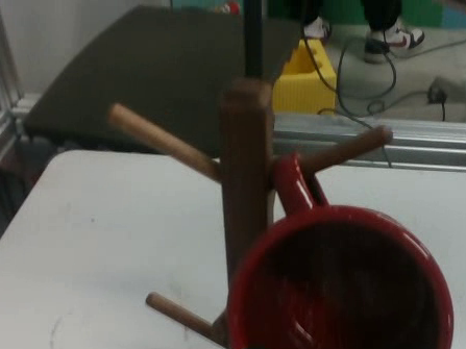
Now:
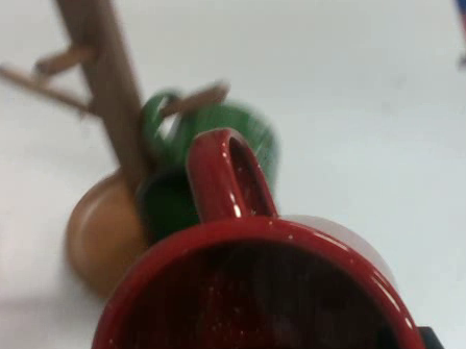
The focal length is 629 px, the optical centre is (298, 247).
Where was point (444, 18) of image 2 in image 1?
out of view
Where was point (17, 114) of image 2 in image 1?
[123, 306]
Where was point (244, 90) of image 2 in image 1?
hidden
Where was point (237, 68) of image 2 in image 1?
hidden
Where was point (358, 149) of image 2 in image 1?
out of view
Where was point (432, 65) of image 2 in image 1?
out of view
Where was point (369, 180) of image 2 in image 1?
out of view
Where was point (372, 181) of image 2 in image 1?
out of view
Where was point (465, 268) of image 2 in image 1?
out of view
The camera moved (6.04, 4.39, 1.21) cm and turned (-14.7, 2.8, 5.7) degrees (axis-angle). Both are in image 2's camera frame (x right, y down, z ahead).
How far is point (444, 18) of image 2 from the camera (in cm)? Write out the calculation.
In image 1: out of view, so can't triangulate
Depth ≈ 67.1 cm
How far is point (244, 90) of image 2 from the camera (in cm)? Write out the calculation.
In image 1: hidden, so can't triangulate
Depth ≈ 60.9 cm
